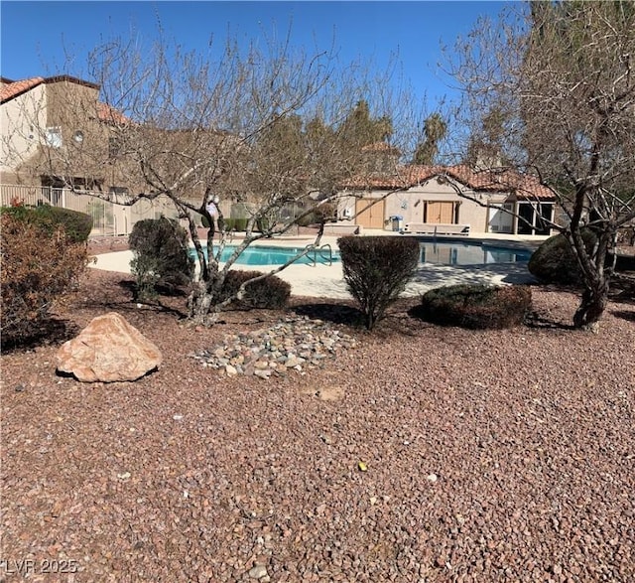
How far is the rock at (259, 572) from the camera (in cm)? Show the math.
Edges: (248, 572), (267, 572)
Real size ≈ 9.5 cm
Apparent size = 267 - 248 = 19 px
Focal length ≈ 530 px
Distance = focal length * real size / apparent size = 530 * 9.5 / 19 = 265.0 cm
